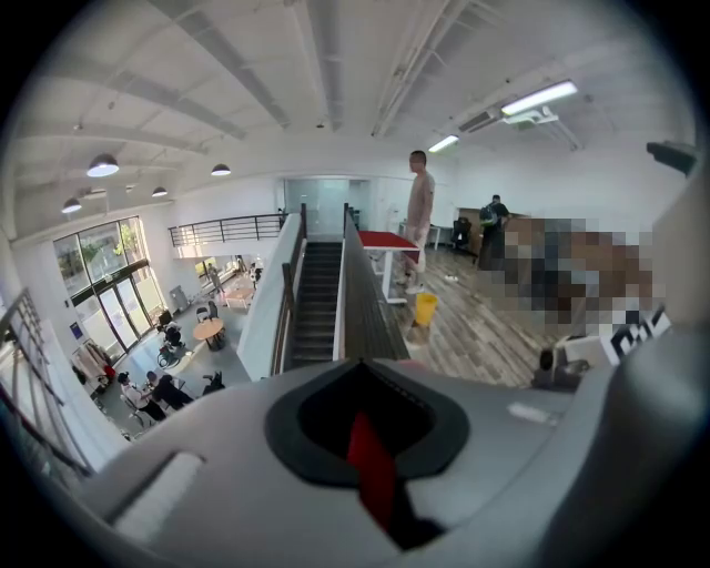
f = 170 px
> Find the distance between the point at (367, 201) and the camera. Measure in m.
5.52 m.
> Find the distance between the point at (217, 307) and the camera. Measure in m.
5.08 m.
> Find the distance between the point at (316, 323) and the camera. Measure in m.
3.41 m.
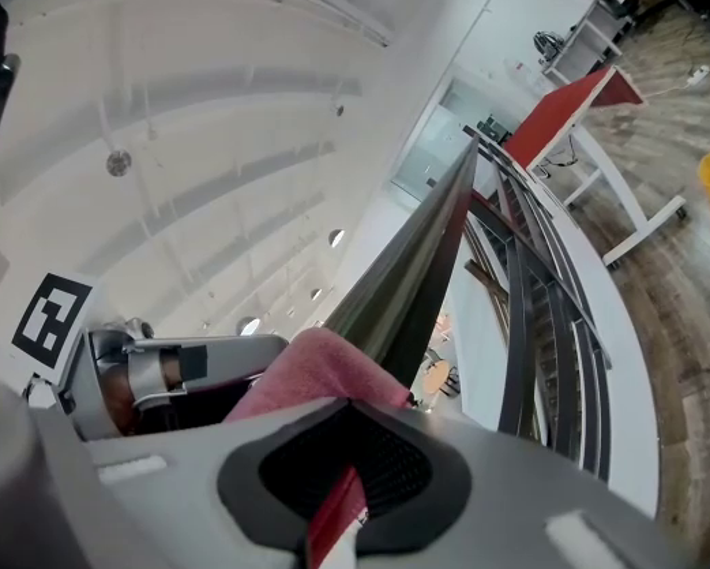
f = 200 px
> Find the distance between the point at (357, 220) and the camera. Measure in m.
5.35 m.
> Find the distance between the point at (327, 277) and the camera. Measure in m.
6.65 m.
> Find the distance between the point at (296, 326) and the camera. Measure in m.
5.70 m.
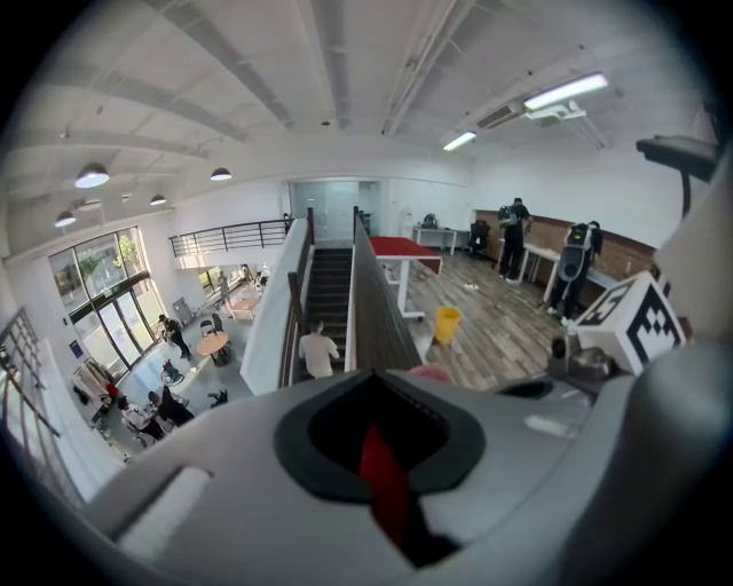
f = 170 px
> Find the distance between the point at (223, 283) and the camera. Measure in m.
5.21 m.
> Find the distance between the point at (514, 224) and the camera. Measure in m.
2.43 m.
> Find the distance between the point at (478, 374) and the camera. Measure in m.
1.01 m.
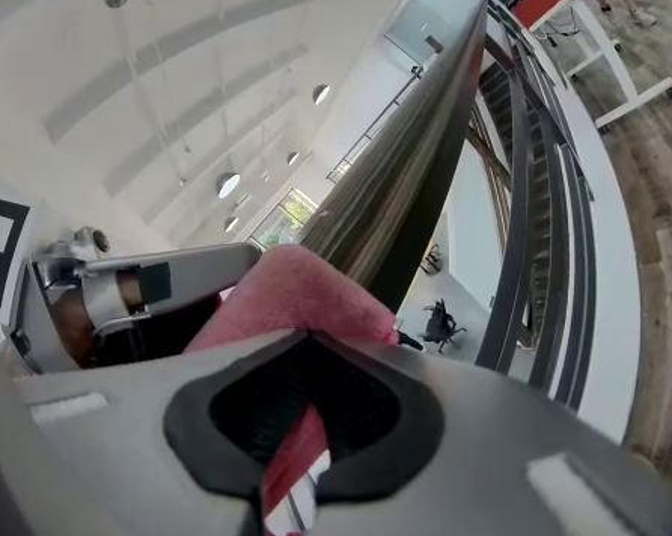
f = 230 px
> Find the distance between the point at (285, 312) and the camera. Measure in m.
0.11 m.
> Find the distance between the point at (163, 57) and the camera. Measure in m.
1.44 m.
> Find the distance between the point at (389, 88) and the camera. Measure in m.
3.82 m.
